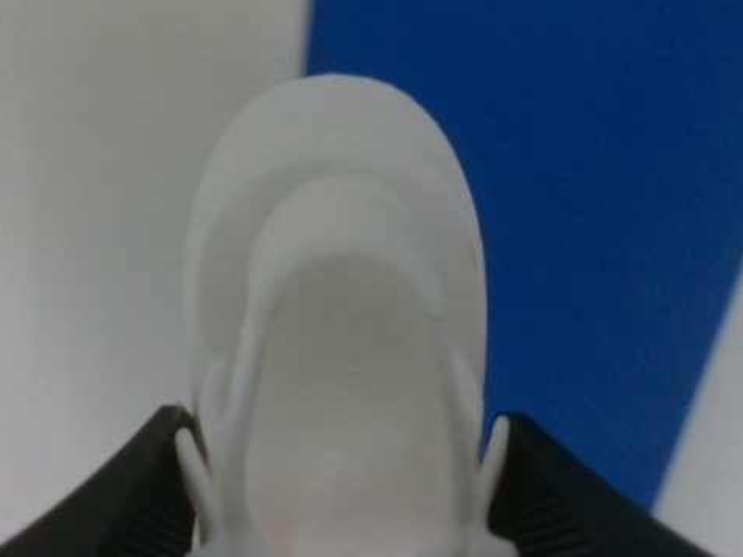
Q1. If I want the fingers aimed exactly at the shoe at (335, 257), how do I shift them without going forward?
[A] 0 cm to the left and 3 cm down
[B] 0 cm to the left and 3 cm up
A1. B

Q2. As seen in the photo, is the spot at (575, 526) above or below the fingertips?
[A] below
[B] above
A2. A

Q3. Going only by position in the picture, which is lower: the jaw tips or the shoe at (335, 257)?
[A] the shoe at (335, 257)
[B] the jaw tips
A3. B

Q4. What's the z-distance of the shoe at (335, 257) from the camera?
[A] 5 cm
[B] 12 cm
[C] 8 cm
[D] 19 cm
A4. B

